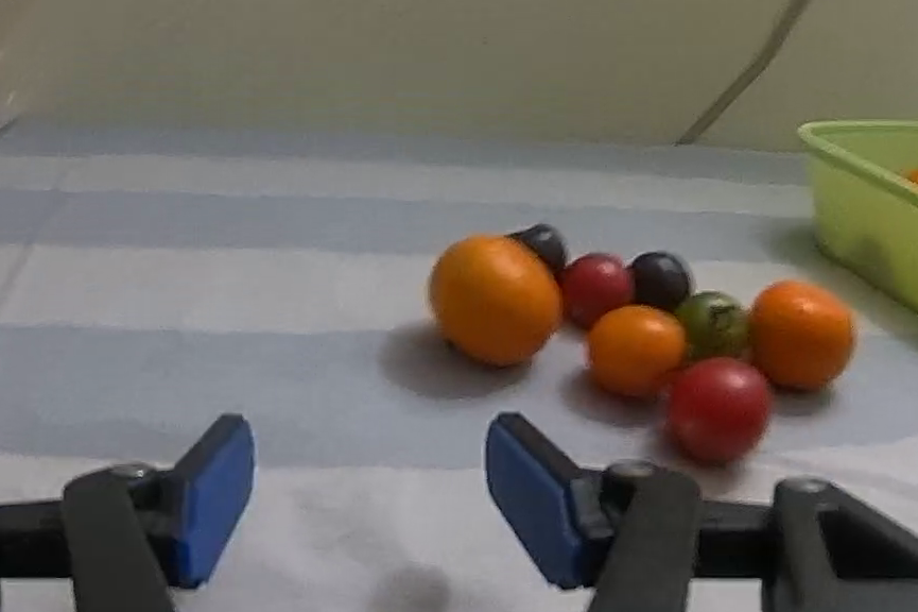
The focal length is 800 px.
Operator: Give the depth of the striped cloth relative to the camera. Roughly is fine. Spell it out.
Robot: twenty-five centimetres
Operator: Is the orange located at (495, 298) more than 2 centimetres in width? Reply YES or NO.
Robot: YES
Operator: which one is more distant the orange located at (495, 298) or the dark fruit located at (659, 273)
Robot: the dark fruit
